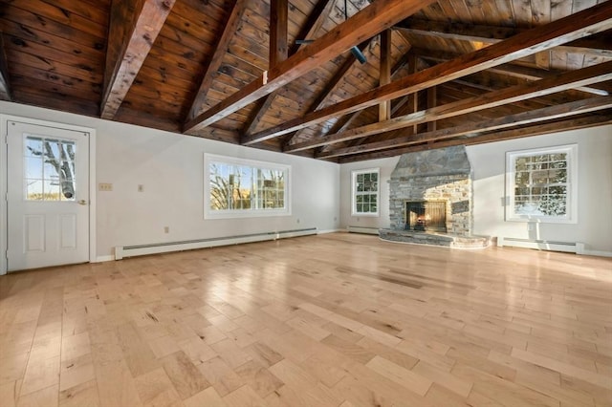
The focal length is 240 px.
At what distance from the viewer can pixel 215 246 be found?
17.2 feet

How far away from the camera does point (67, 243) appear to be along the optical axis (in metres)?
3.75

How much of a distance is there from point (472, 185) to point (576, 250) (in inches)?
84.0

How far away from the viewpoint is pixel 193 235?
4973mm

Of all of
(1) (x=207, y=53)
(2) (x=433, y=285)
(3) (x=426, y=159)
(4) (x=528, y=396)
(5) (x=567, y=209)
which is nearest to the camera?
(4) (x=528, y=396)

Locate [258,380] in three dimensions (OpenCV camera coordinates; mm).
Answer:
(-260, 974, 1333)

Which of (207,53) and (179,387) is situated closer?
(179,387)

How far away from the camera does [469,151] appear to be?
233 inches

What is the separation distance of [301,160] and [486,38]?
4.77 m

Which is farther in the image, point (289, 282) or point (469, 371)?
point (289, 282)

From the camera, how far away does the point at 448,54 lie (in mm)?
4680

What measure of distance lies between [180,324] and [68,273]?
2.63m

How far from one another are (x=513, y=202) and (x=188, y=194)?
7001 mm

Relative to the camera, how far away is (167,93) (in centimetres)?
427

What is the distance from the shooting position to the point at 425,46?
4.76 metres

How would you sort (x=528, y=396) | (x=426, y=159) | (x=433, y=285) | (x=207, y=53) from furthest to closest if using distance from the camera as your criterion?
(x=426, y=159) → (x=207, y=53) → (x=433, y=285) → (x=528, y=396)

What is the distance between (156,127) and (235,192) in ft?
6.64

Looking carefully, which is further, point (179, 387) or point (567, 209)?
point (567, 209)

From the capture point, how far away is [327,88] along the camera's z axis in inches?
206

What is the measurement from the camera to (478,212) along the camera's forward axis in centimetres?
580

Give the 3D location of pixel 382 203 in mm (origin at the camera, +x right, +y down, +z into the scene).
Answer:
(2310, -15, 7379)

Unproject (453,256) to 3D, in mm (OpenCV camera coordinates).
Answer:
(2733, 982, 4492)

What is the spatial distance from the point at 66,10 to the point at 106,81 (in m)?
0.79
